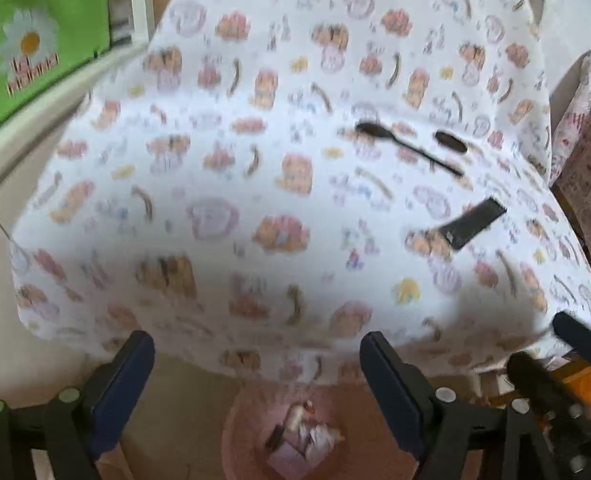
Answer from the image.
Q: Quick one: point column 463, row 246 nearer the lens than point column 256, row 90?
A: yes
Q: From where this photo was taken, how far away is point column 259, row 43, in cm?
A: around 24.1 cm
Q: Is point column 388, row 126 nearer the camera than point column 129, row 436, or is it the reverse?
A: point column 388, row 126
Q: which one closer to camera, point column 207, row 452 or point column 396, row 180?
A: point column 396, row 180
